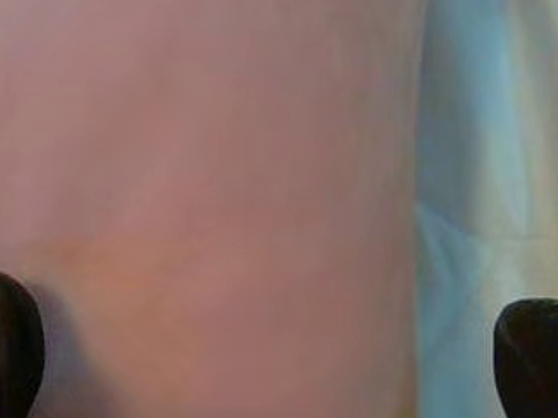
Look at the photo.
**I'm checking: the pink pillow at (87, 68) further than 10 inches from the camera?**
No.

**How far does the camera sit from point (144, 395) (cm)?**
Roughly 10.4 centimetres.

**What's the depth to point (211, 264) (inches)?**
Roughly 4.3 inches.

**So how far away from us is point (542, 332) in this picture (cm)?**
Roughly 9.9 centimetres.

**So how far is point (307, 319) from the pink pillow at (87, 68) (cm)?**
Roughly 5.2 centimetres.

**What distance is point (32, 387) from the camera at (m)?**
Roughly 0.099 metres.

